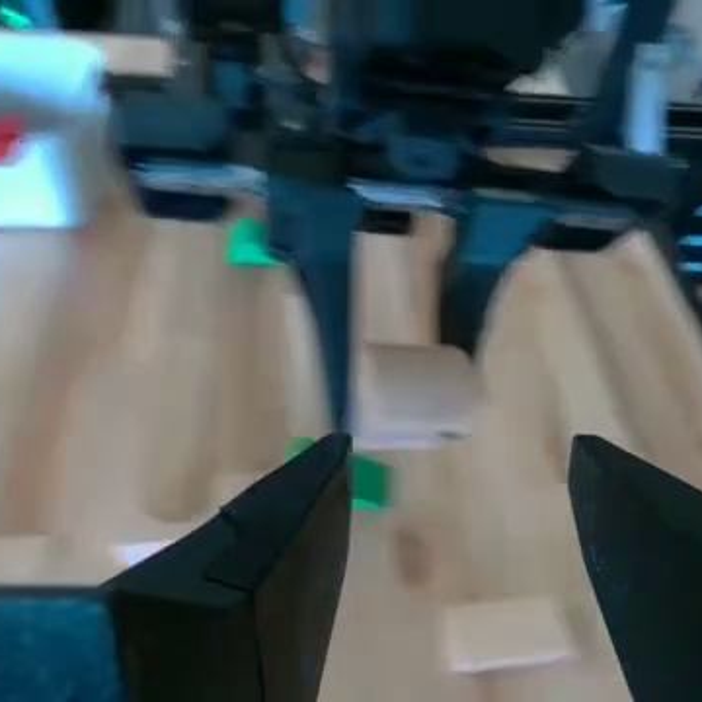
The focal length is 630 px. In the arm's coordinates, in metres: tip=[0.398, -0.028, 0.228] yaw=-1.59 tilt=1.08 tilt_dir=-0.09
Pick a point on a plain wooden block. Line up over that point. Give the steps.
Plain wooden block: pixel (507, 632)
Where the gripper would land: below the image
Error right in the image ≈ 0.063 m
Error up in the image ≈ 0.048 m
Image right, in the arm's axes = (cos(yaw), sin(yaw)) = (cos(-1.59), sin(-1.59)) = (-0.019, -1.000)
Image up, in the arm's axes = (-sin(yaw), cos(yaw)) = (1.000, -0.019)
Move = error right × image right + error up × image up = 0.063 × (-0.019, -1.000) + 0.048 × (1.000, -0.019) = (0.047, -0.064) m
Goal = tip + move = (0.398, -0.028) + (0.047, -0.064) = (0.445, -0.092) m
Distance to move = √(0.047² + (-0.064)²) = 0.079 m
Lined up to begin with (within 0.02 m)? 0.079 ≥ 0.02, so no
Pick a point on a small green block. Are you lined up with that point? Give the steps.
Small green block: pixel (246, 234)
Where the gripper would land: below the image
Error right in the image ≈ -0.112 m
Error up in the image ≈ 0.332 m
Image right, in the arm's axes = (cos(yaw), sin(yaw)) = (cos(-1.59), sin(-1.59)) = (-0.019, -1.000)
Image up, in the arm's axes = (-sin(yaw), cos(yaw)) = (1.000, -0.019)
Move = error right × image right + error up × image up = -0.112 × (-0.019, -1.000) + 0.332 × (1.000, -0.019) = (0.334, 0.106) m
Goal = tip + move = (0.398, -0.028) + (0.334, 0.106) = (0.732, 0.078) m
Distance to move = √(0.334² + 0.106²) = 0.350 m
Lined up (within 0.02 m)? 0.350 ≥ 0.02, so no
